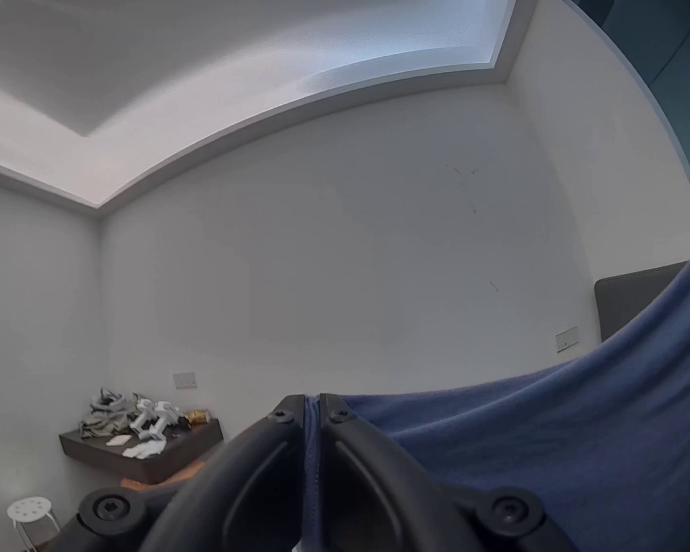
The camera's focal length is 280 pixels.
Checking: how far is point (225, 230) from my camera right now?
A: 31 cm
B: 317 cm
C: 147 cm
D: 68 cm
C

depth of point (242, 311)
A: 321 cm
B: 212 cm
C: 486 cm
D: 140 cm
D

Find the distance between point (117, 226) and the camera.
A: 159 cm
B: 333 cm
C: 696 cm
A

please estimate depth for point (233, 311)
A: 140 cm
B: 234 cm
C: 389 cm
D: 84 cm
A

Find the distance between point (242, 311) and point (113, 162).
A: 242 cm
B: 367 cm
C: 159 cm
D: 557 cm
C

